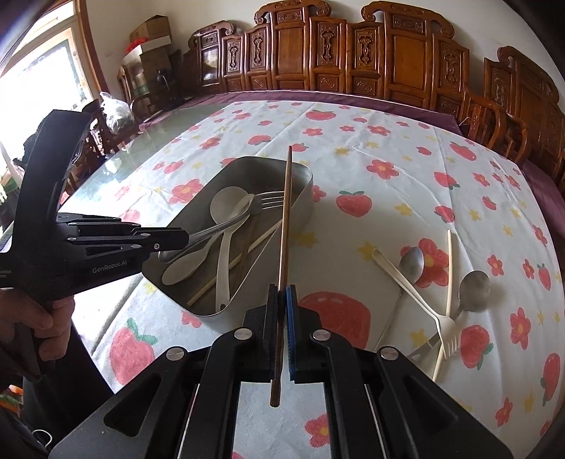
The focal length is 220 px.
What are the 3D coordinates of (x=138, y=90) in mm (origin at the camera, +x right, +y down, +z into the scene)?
(-1237, -1284, 1255)

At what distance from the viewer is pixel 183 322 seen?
0.206 meters

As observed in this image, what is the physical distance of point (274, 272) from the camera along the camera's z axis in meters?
0.210

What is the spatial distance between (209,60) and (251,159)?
1687mm

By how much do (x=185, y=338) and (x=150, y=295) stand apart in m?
0.081

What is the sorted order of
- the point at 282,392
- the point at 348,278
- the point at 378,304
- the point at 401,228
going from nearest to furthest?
the point at 282,392 < the point at 378,304 < the point at 348,278 < the point at 401,228

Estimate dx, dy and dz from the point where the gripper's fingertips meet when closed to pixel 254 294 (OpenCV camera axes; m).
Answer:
(-0.025, 0.014, 0.059)

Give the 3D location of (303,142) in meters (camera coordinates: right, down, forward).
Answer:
(0.044, -0.193, 0.408)

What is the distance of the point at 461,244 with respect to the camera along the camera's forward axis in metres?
0.216

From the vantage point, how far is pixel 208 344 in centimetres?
19.0

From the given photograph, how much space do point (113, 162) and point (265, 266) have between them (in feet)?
2.509

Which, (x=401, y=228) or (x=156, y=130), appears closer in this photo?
(x=401, y=228)

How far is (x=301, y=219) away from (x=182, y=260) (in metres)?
0.148

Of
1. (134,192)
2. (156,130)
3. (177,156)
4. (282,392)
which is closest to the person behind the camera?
(282,392)

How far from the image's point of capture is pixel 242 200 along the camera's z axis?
278 mm

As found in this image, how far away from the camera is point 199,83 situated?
1.403 metres

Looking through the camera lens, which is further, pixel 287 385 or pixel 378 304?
pixel 378 304

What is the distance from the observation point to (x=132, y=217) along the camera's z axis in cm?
33.7

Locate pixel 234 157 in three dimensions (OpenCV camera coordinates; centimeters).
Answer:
(-9.3, -16.1, 40.6)

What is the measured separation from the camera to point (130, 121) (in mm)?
1296

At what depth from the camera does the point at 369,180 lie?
0.310m

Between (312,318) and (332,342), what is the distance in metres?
0.022

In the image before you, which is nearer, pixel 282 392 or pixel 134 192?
pixel 282 392

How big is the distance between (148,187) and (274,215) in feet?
1.005

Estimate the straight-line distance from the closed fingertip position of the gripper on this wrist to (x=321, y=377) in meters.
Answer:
0.066

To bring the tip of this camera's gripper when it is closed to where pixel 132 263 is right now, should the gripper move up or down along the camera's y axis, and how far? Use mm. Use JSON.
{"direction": "up", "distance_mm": 21}

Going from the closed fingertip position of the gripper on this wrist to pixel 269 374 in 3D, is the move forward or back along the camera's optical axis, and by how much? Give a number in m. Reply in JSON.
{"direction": "back", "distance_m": 0.063}
